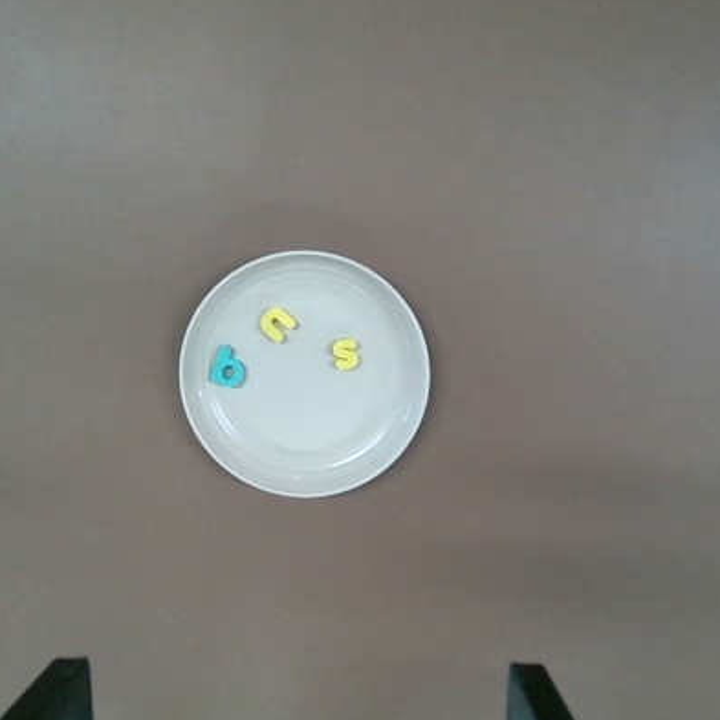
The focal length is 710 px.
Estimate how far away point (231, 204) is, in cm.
55.6
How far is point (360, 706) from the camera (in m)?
0.664
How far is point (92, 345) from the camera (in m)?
0.582
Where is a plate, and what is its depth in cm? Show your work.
Position in the image: (305, 354)
Edge pixels: (180, 374), (429, 374)
Span in pixels = 429 - 180 = 249 px
Real span: about 20.1 cm
Distance = focal length * real span / span in pixels = 710 * 20.1 / 249 = 57.3 cm
